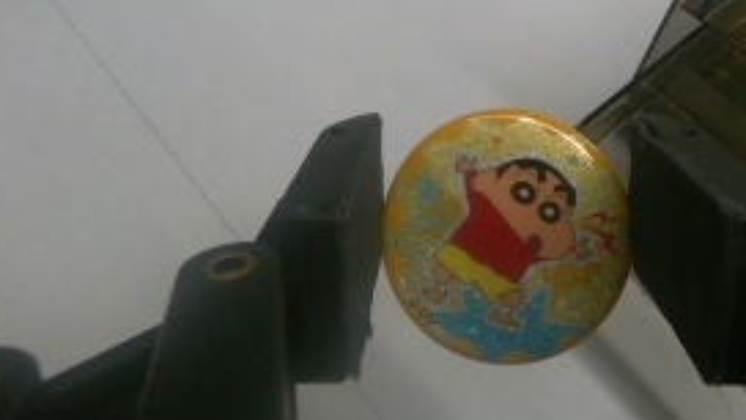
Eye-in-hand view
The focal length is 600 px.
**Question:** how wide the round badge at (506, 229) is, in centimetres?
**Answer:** 3.4 cm

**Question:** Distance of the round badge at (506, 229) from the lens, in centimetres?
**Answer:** 8.3 cm

